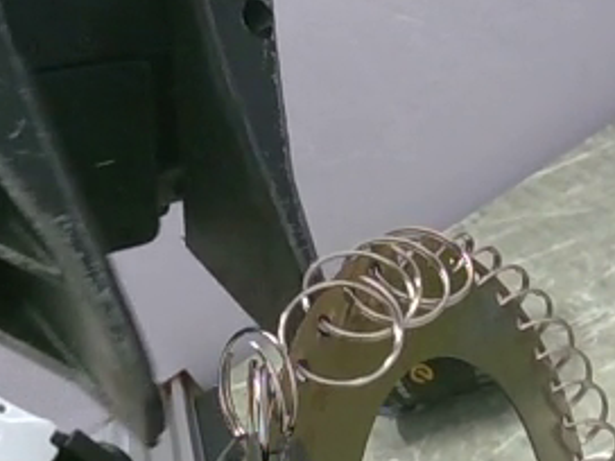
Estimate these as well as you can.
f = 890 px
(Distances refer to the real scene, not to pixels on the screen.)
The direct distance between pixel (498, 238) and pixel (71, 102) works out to 596 millimetres.
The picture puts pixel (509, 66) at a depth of 825 millimetres.
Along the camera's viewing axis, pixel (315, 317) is 171 millimetres out.
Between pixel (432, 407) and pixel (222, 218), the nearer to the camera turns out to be pixel (222, 218).
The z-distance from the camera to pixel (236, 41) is 197 millimetres.
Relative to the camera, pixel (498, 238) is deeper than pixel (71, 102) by 554 millimetres.
